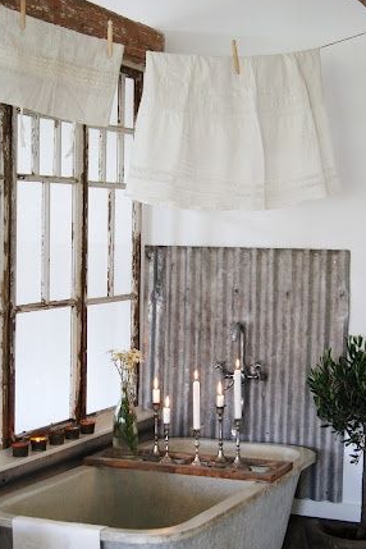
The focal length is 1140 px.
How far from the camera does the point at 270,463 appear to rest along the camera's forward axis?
4850 mm

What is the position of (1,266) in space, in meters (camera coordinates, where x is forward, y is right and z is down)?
(4.37, -0.70, -0.03)

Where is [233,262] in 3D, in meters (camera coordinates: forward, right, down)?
(5.36, 0.24, -0.05)

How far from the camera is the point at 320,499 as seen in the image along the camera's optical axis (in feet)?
17.2

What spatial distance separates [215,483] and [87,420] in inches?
26.1

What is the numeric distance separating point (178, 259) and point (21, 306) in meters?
1.15

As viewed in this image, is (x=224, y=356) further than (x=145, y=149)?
Yes

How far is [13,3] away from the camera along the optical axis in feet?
13.9

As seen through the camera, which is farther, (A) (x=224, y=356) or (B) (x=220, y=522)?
(A) (x=224, y=356)

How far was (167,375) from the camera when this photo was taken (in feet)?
17.9

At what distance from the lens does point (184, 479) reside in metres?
4.78

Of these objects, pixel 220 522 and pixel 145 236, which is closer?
pixel 220 522

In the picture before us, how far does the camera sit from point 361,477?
16.9ft

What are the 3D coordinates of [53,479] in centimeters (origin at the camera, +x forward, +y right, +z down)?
(444, -51, 80)

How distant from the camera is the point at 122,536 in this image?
11.8 ft

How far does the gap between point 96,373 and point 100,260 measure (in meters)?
0.53

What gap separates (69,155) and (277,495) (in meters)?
1.65

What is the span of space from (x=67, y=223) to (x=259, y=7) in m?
1.38

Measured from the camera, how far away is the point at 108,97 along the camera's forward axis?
170 inches

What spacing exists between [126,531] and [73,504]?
0.90 metres

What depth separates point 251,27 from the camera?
5.30 metres
